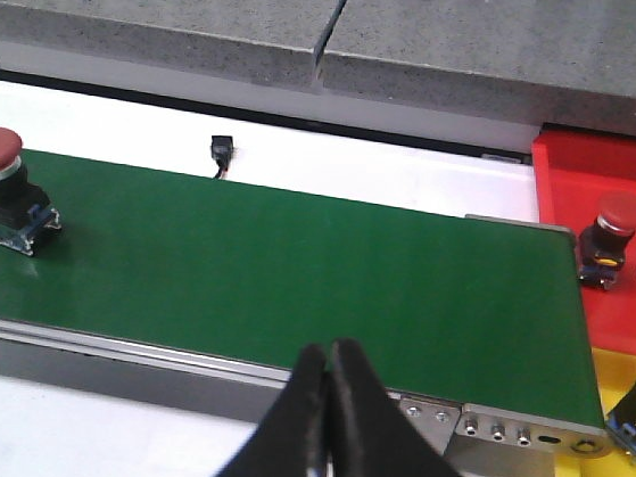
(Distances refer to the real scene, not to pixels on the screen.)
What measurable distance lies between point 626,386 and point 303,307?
230 mm

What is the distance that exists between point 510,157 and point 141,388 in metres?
0.411

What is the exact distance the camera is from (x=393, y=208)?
0.408 m

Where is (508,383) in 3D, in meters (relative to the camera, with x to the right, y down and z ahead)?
(0.106, 0.081, 0.313)

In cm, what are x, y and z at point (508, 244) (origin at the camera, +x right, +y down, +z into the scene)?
(13.2, 0.4, 38.7)

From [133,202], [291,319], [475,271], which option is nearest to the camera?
[291,319]

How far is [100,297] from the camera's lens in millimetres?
346

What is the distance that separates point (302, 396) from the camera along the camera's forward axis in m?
0.089

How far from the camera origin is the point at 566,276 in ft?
1.212

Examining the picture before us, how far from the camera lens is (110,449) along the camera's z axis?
1.158 ft

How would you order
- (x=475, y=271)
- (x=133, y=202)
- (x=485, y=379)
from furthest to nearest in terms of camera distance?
1. (x=133, y=202)
2. (x=475, y=271)
3. (x=485, y=379)

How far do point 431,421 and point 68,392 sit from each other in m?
0.238

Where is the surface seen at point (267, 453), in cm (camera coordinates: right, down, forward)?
(-0.7, 2.8, 7.4)

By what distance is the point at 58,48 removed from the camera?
1.915ft

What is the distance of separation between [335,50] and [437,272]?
25.4 centimetres

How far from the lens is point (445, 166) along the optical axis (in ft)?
1.822

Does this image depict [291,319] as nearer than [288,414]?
No

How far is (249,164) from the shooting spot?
548 millimetres

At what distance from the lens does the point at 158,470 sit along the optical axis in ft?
1.131

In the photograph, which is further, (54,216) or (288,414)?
(54,216)

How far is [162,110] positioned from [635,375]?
498 millimetres

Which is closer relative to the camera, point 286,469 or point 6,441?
point 286,469

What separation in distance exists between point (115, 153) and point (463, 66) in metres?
0.341
